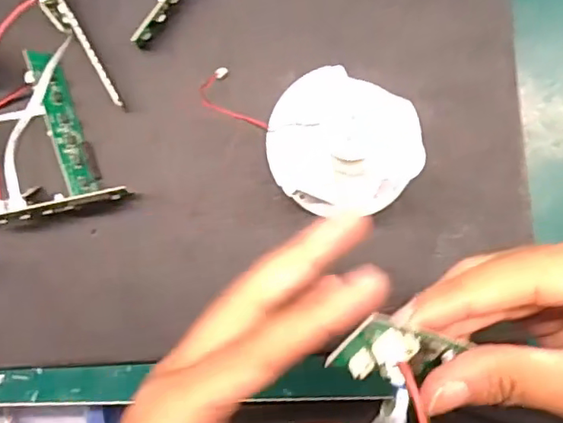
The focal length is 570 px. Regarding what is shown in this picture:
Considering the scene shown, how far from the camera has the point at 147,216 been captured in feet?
1.07

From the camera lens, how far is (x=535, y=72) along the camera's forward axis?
322 mm

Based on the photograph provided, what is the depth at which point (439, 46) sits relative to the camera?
31.2 centimetres

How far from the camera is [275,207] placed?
32.2cm

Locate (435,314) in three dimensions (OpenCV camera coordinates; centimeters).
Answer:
(4.8, 3.3, 18.0)

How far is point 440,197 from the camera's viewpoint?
1.017ft

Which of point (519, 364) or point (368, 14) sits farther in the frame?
point (368, 14)

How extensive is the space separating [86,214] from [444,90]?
209 millimetres

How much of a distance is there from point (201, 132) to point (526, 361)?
206mm

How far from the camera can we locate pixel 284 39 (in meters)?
0.32

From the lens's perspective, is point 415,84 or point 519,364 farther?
point 415,84

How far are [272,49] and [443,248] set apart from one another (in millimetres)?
141

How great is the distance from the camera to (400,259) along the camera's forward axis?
1.018 ft

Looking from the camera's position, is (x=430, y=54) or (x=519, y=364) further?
(x=430, y=54)

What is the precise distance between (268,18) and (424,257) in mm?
154

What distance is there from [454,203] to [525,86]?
0.08m

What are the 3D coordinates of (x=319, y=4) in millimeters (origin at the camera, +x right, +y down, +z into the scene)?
(20, -111, 320)

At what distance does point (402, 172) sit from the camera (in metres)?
0.28

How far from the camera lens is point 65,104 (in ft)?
1.06

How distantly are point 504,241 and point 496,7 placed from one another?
4.80 inches

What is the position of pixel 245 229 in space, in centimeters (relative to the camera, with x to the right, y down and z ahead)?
(-2.0, 1.1, 32.3)
